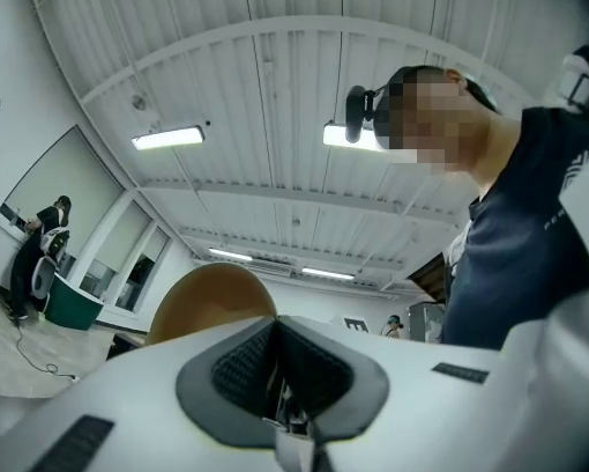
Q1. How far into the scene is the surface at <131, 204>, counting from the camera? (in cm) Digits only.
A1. 276

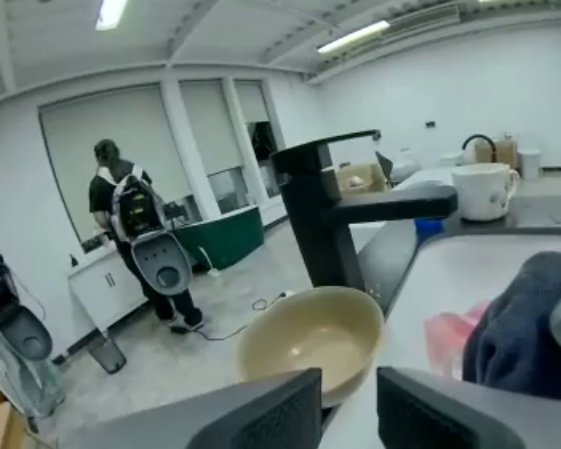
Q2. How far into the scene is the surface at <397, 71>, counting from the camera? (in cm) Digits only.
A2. 387

